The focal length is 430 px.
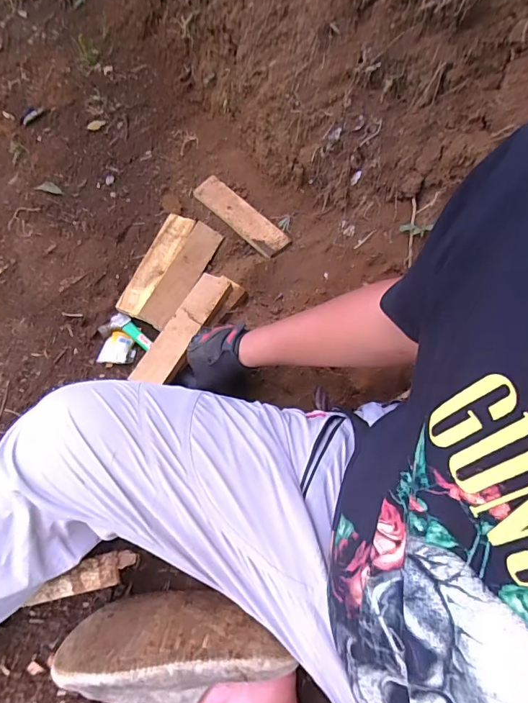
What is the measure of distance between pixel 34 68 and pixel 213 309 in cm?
98.7

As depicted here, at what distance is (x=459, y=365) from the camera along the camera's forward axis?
0.820ft

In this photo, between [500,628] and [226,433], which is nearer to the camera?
[500,628]

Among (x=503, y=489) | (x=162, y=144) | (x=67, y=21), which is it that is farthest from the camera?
(x=67, y=21)

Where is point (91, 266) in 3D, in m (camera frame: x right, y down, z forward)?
(-0.366, -0.181, 0.868)

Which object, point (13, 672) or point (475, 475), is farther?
point (13, 672)

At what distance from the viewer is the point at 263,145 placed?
86.5 centimetres

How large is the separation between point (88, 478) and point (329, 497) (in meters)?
0.264

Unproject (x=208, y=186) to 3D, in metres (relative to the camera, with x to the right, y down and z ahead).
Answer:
(-0.123, -0.364, 0.898)

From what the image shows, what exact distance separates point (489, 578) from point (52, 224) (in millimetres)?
975

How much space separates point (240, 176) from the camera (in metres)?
0.900

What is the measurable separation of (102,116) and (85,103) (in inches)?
2.57

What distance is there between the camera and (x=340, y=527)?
0.410 meters

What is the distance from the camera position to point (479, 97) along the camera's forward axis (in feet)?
2.132

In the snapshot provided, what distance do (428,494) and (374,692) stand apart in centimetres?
18.2

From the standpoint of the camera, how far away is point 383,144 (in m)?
0.745

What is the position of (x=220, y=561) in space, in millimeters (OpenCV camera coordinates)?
(-48, 220, 471)

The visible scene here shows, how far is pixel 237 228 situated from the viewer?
2.845 ft

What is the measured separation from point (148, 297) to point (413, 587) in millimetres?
647

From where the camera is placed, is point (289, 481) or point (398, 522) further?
point (289, 481)

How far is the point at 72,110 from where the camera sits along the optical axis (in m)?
1.040

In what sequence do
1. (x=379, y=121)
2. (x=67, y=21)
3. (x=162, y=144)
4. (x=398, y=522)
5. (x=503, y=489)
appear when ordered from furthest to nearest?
(x=67, y=21), (x=162, y=144), (x=379, y=121), (x=398, y=522), (x=503, y=489)

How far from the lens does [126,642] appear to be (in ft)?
1.674
